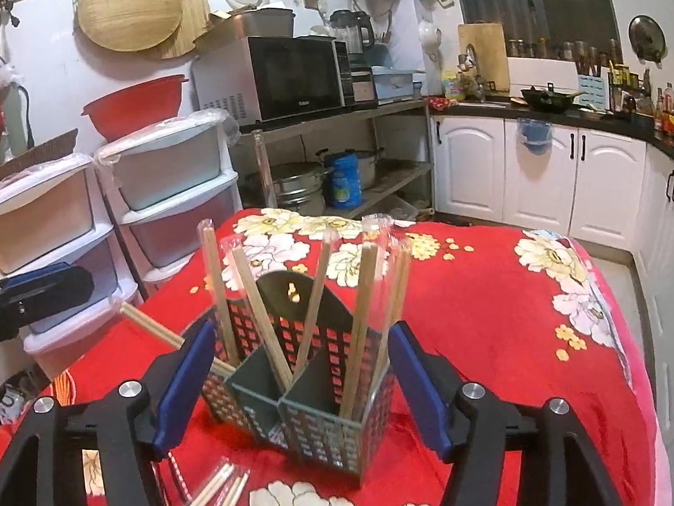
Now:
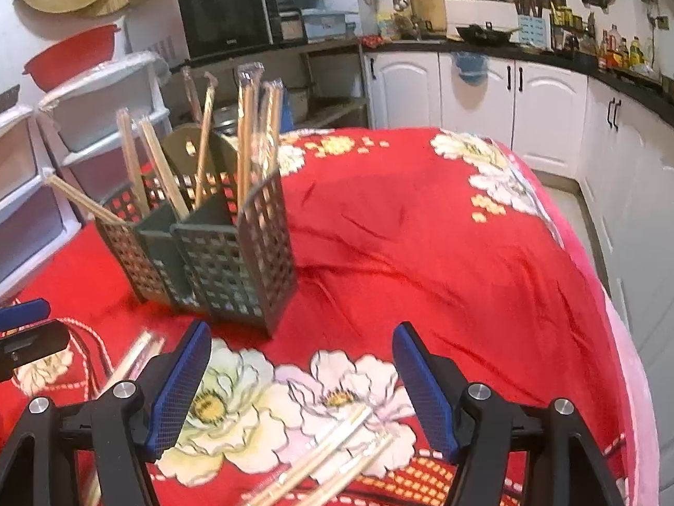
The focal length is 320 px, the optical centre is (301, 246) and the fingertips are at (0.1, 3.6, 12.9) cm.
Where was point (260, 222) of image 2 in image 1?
[376, 408]
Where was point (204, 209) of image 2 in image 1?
[308, 371]
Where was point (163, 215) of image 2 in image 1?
[256, 363]
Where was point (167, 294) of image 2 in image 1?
[253, 431]
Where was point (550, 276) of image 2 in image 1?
[618, 426]
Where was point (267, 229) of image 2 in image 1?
[379, 408]
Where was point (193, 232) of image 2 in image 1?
[303, 411]
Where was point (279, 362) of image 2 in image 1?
out of view
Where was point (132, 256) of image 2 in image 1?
[216, 392]
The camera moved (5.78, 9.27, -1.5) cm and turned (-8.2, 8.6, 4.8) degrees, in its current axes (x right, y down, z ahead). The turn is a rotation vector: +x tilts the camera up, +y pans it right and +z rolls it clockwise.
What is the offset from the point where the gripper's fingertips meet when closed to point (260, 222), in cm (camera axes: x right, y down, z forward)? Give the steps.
In image 1: (376, 408)
Lens distortion: too large to triangulate
Depth by eye ≈ 23.1 cm
Right of the camera = (x − centre x) × depth / focal length = (260 − 301) × 23.1 / 320 = -3.0 cm
Down from the camera = (y − centre y) × depth / focal length = (222 − 246) × 23.1 / 320 = -1.7 cm
From the fingertips = (right, down, depth) − fingertips = (-3.0, -1.7, 23.1) − (0.1, 3.6, 12.9) = (-3.1, -5.3, 10.2) cm
Between the fingers? no
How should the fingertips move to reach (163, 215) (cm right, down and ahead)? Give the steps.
In image 1: (256, 363)
Lens distortion: too large to triangulate
Depth by eye ≈ 27.2 cm
Right of the camera ≈ -12.6 cm
Down from the camera ≈ -2.8 cm
From the fingertips = (right, down, depth) − fingertips = (-12.6, -2.8, 27.2) − (0.1, 3.6, 12.9) = (-12.7, -6.4, 14.3) cm
Between the fingers? no
